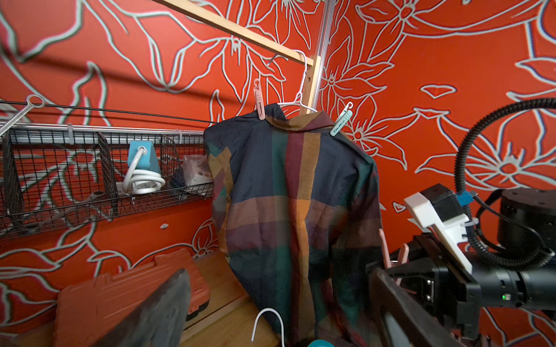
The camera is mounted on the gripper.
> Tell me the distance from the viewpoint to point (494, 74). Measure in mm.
About 512 millimeters.
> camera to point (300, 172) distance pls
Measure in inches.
The camera is 15.7 inches from point (300, 172).
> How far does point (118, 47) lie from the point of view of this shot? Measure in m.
Somewhere near 0.392 meters.
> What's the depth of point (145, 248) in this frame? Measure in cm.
54.7 centimeters, roughly.
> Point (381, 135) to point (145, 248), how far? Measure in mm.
Estimated: 830 millimeters.
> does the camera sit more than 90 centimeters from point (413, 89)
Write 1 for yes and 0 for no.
0
